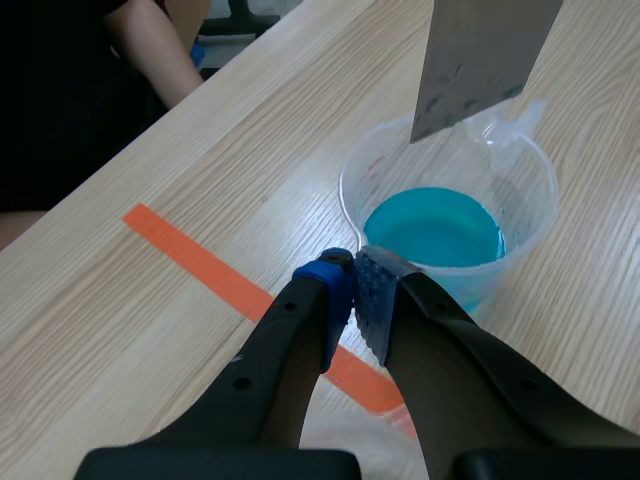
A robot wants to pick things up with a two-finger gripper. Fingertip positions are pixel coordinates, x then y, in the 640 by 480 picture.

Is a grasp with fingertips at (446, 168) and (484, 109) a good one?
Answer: No

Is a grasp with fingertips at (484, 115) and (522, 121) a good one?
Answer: No

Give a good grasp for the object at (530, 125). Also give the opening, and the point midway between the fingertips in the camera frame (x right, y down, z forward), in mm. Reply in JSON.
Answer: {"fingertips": [[515, 137], [544, 101]], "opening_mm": 46, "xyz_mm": [159, -99, 299]}

